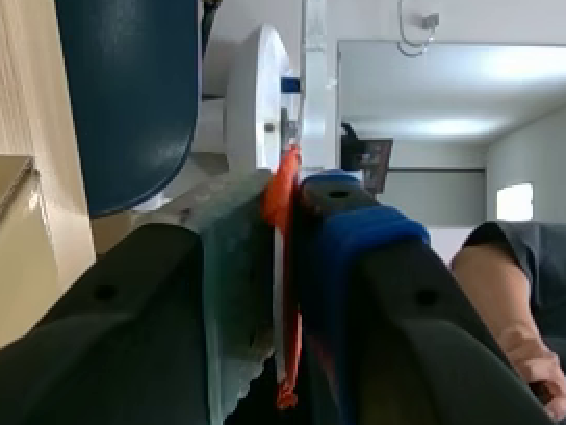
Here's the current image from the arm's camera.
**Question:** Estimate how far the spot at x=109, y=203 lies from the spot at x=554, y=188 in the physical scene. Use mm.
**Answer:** The straight-line distance between the spot at x=554, y=188 and the spot at x=109, y=203 is 2591 mm.

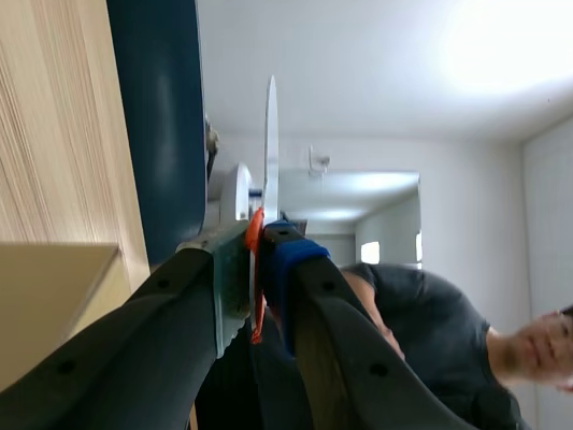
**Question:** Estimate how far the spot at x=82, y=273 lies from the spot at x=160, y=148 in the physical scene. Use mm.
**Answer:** The straight-line distance between the spot at x=160, y=148 and the spot at x=82, y=273 is 407 mm.

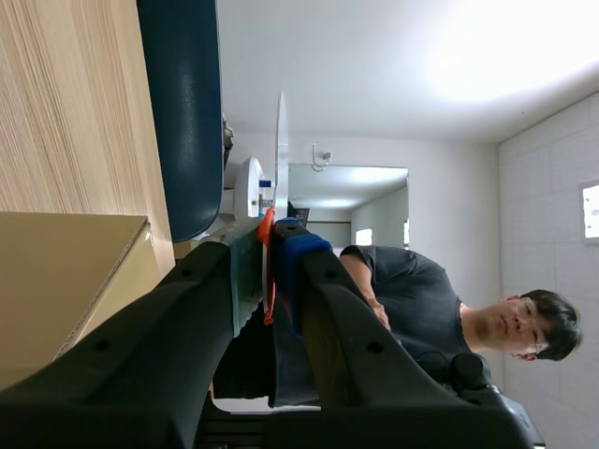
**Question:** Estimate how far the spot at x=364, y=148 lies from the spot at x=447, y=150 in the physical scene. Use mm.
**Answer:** The straight-line distance between the spot at x=447, y=150 and the spot at x=364, y=148 is 616 mm.

